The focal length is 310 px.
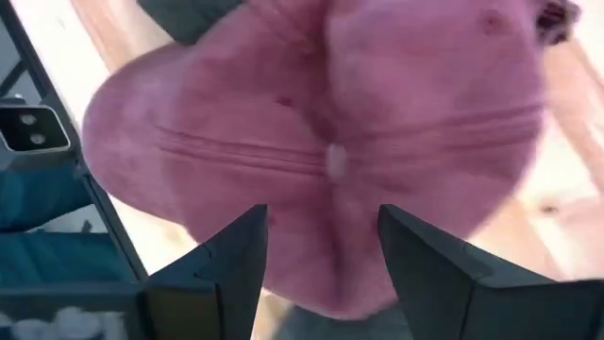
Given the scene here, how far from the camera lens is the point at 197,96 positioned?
160 millimetres

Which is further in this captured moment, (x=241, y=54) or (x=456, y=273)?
(x=241, y=54)

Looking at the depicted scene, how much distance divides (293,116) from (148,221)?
0.559ft

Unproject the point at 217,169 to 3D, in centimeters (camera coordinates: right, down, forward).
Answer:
(-4.4, 0.0, 16.5)

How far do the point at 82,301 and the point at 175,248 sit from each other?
0.781 feet

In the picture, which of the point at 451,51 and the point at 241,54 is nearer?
the point at 451,51

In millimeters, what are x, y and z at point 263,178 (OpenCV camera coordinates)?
(-19, 5, 165)

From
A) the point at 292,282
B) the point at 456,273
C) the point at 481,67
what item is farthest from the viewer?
the point at 292,282

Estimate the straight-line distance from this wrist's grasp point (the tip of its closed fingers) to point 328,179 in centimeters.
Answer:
5.8

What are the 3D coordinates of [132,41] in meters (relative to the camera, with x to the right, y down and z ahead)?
(-0.130, -0.101, 0.238)

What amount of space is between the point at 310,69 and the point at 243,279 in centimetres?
12.0

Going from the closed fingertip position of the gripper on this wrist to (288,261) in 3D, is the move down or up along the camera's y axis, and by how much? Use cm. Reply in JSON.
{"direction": "down", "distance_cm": 2.8}

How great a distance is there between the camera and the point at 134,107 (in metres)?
0.179

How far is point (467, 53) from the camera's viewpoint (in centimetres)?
13.1

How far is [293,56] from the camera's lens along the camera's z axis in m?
0.160

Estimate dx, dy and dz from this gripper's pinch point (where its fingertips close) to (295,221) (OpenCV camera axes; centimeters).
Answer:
(-1.3, 0.9, 5.5)

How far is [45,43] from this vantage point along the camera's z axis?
0.274 metres

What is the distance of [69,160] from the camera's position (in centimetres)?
26.9

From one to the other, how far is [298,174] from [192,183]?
0.057 meters

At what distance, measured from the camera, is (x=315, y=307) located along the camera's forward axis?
152mm

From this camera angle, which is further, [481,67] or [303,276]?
[303,276]

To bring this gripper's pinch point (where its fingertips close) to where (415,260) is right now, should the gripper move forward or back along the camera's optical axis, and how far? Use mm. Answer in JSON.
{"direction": "back", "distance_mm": 30}

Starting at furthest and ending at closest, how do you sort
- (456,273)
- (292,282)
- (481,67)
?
(292,282) > (481,67) > (456,273)

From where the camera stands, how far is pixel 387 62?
13.9cm

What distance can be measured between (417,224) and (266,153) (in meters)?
0.096

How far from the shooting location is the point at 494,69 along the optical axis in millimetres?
129
